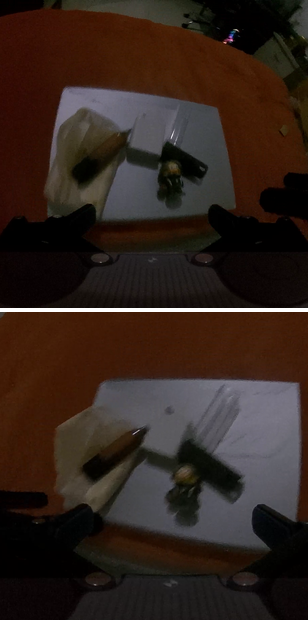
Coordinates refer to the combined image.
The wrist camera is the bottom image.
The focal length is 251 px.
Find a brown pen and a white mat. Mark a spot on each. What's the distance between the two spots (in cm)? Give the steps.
Brown pen: at (120, 449), depth ≈ 37.7 cm
White mat: at (268, 429), depth ≈ 35.2 cm
Difference in the image plane ≈ 22.4 cm
Depth difference = 37.7 - 35.2 = 2.5 cm
Distance = √(difference in the image plane² + depth difference²) = √(22.4² + 2.5²) = 22.5 cm
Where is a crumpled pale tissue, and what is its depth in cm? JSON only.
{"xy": [73, 439], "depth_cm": 34.6}
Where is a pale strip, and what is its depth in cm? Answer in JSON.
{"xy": [160, 564], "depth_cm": 35.5}
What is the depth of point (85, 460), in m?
0.363
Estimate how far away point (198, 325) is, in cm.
49.0
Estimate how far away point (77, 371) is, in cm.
55.6
